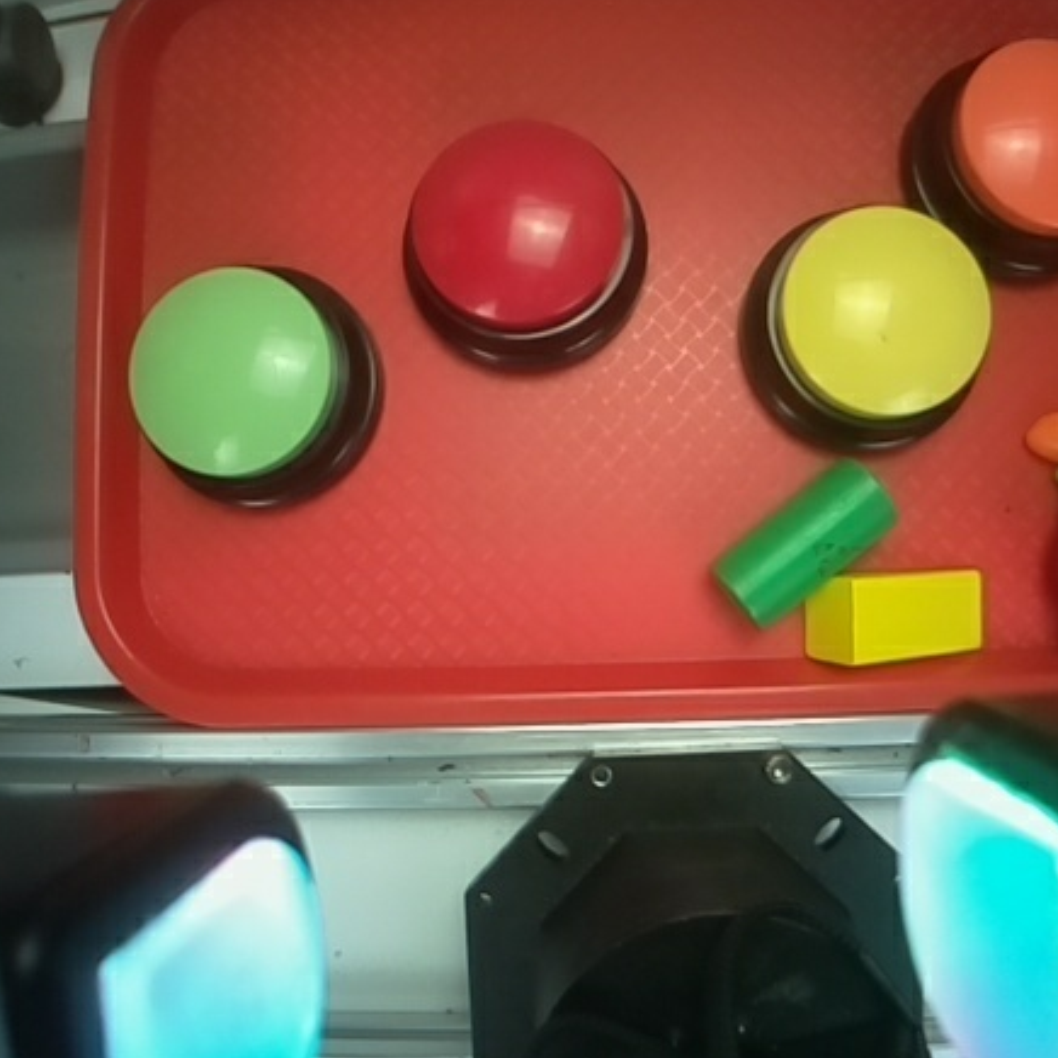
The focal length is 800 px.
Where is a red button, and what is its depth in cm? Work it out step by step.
Location: (522, 202)
Endpoints: (411, 226), (627, 226)
Apparent size = 627 − 411 = 216 px
Real size ≈ 7.1 cm
Depth = focal length × real size ÷ apparent size = 800 × 7.1 ÷ 216 = 26.3 cm
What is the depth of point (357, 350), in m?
0.273
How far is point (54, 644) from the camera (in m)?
0.285
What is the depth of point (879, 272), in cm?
25.4
